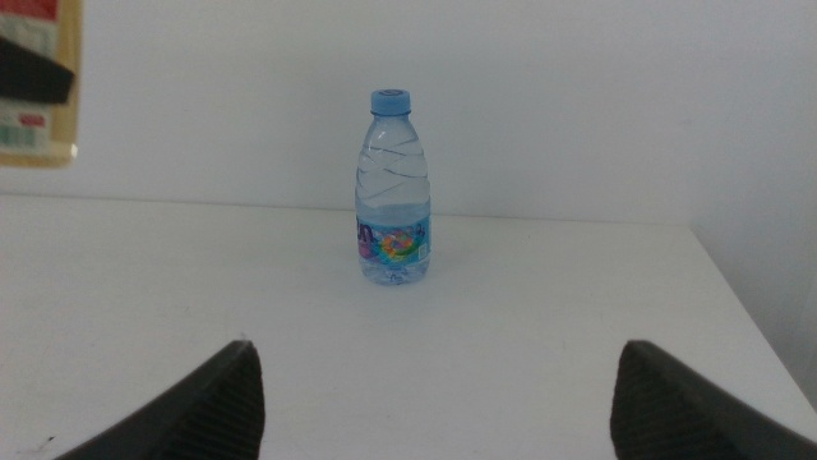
Q: I need to know whether the lifted yellow bottle near column 35, row 107 is less than 680 millimetres from the hand's fingertips.
A) Yes
B) No
A: A
